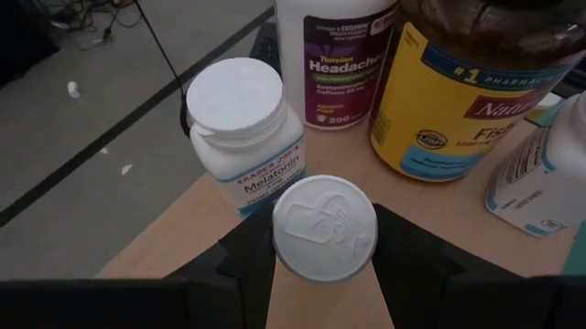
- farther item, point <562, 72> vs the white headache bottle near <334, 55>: The white headache bottle near <334, 55>.
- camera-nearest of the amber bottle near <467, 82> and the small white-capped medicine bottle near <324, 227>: The small white-capped medicine bottle.
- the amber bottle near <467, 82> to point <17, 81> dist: 211.7 cm.
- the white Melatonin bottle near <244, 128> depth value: 10.8 cm.
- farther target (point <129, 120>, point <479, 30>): Point <129, 120>.
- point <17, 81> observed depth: 153.2 cm.
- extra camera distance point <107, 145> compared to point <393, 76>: 117.9 cm.
